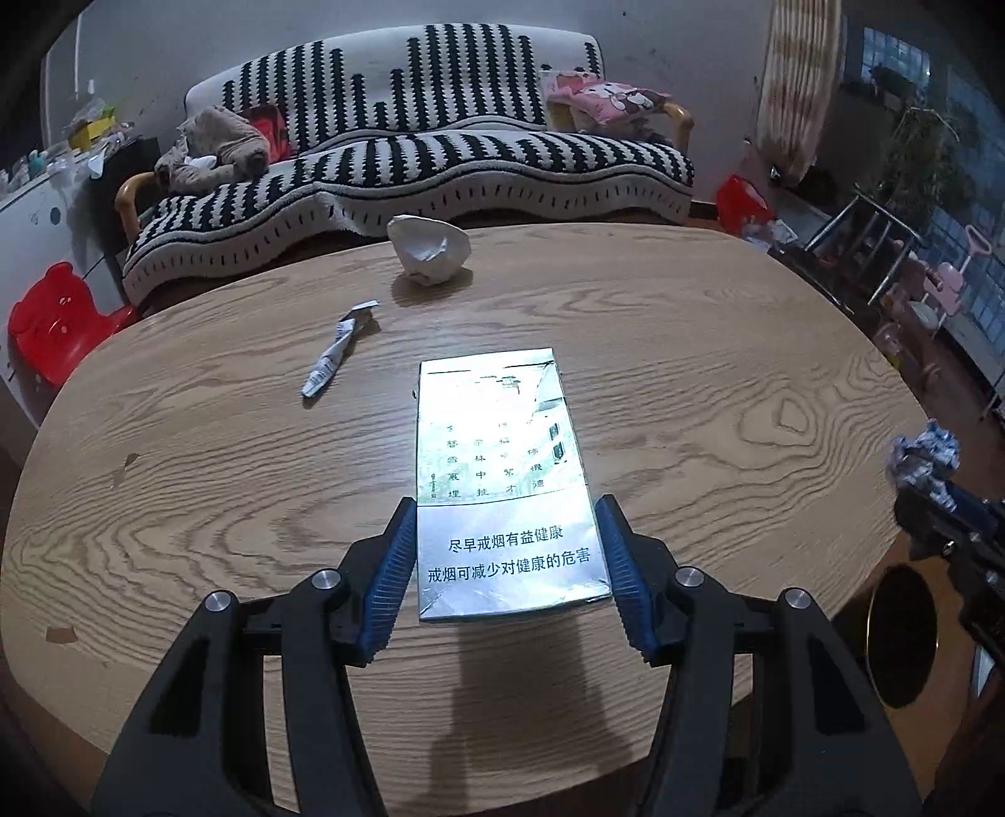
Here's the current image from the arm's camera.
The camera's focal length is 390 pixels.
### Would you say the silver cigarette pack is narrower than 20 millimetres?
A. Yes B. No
B

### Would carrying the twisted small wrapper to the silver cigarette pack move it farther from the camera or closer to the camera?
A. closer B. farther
A

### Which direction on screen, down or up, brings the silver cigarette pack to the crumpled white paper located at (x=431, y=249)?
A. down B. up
B

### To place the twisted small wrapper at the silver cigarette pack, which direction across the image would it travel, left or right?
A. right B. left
A

